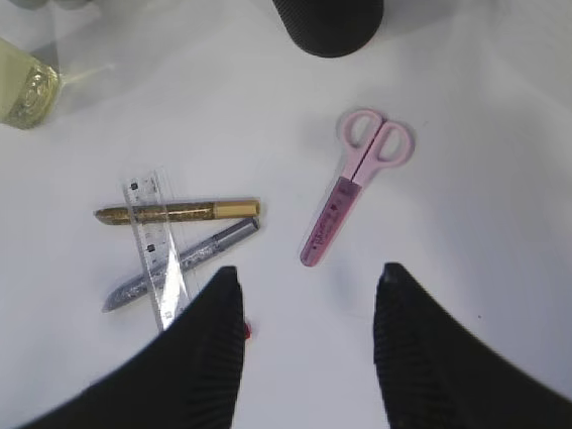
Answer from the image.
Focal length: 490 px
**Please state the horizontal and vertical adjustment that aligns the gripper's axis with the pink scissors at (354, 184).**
3.9 centimetres right, 8.1 centimetres down

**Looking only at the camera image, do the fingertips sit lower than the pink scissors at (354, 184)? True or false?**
True

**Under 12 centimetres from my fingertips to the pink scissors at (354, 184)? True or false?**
False

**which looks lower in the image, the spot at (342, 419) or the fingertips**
The spot at (342, 419)

